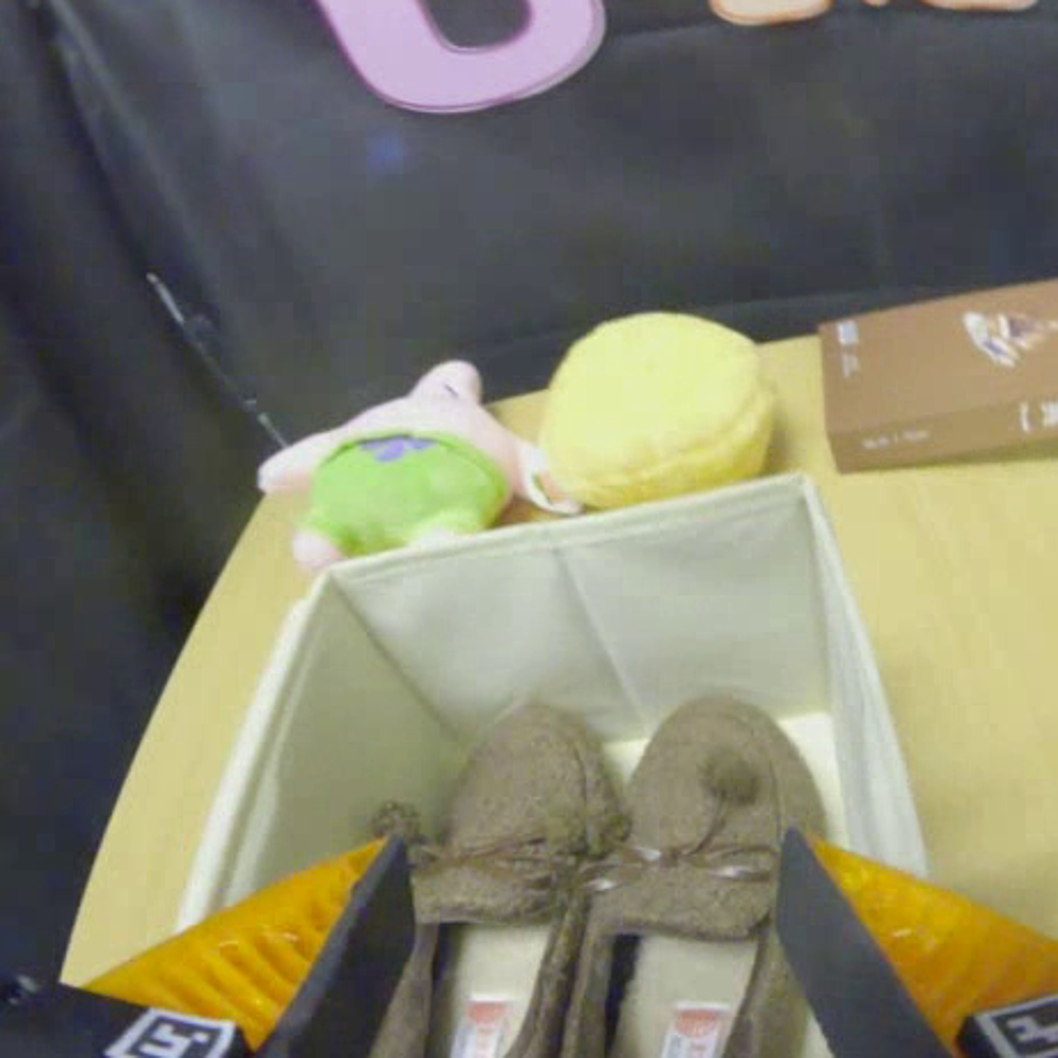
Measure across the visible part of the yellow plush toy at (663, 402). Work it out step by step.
Actual size ≈ 14.8 cm
Edge pixels: (541, 431), (764, 380)
Size in the image = sqrt((764 - 541)^2 + (431 - 380)^2) = 229 px
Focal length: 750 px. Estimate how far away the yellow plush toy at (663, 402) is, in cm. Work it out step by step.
Depth = focal length * actual size / size in the image = 750 * 14.8 / 229 = 48.5 cm
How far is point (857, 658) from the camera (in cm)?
19.8
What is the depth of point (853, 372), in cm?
51.3
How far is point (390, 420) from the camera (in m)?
0.52
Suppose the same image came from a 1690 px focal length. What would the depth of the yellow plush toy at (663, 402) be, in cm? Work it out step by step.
Depth = focal length * actual size / size in the image = 1690 * 14.8 / 229 = 109.2 cm
